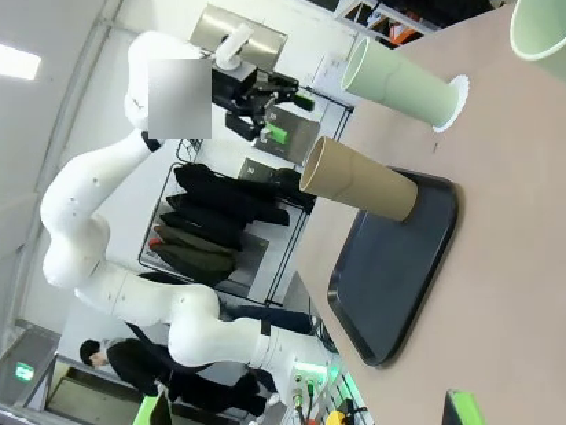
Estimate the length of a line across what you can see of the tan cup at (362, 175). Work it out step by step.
Actual size: about 6.9 cm
Endpoints: (353, 205), (368, 158)
Size in the image = sqrt((368 - 353)^2 + (205 - 158)^2) = 49 px
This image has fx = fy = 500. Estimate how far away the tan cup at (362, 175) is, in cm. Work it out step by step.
Distance from the camera = focal length * actual size / size in the image = 500 * 6.9 / 49 = 70.4 cm
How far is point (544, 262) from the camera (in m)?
0.40
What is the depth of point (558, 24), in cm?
26.3
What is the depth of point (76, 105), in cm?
406.5
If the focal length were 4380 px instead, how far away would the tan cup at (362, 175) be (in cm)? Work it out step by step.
Distance from the camera = focal length * actual size / size in the image = 4380 * 6.9 / 49 = 616.8 cm
